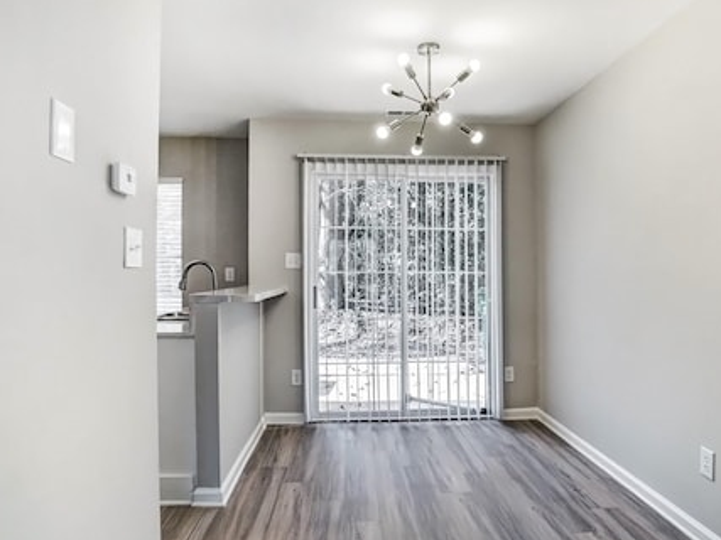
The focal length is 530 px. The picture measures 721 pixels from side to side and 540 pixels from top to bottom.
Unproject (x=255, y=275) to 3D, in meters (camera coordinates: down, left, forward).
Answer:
(0.06, 0.82, 4.41)

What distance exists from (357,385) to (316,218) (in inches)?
54.8

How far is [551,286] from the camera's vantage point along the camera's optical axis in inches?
160

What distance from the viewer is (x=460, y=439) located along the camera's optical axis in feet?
12.3

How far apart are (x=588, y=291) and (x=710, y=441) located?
1421mm

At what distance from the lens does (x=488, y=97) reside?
12.3 feet

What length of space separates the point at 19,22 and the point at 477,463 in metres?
3.04

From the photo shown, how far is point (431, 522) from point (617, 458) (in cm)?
126

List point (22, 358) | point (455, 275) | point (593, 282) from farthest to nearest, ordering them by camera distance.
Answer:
point (455, 275) > point (593, 282) > point (22, 358)

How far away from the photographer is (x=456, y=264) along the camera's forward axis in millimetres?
4340

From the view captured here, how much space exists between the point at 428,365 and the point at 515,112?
6.93 feet

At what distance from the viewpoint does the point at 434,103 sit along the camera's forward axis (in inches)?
122

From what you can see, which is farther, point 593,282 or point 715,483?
point 593,282

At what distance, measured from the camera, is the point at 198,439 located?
9.12 ft

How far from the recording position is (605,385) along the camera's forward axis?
123 inches

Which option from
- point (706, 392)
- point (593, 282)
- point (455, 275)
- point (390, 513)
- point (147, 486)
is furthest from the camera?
point (455, 275)

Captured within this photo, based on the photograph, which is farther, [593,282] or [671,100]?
[593,282]

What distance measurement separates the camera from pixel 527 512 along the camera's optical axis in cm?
251

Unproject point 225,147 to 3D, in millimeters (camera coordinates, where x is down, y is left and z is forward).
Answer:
(-1099, 1198, 5087)

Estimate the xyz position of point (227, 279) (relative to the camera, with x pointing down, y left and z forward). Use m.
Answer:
(0.10, 1.20, 5.07)

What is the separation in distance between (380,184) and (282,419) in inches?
81.0

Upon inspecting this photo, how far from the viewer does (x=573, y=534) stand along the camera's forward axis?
7.42 ft

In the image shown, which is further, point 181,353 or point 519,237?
point 519,237
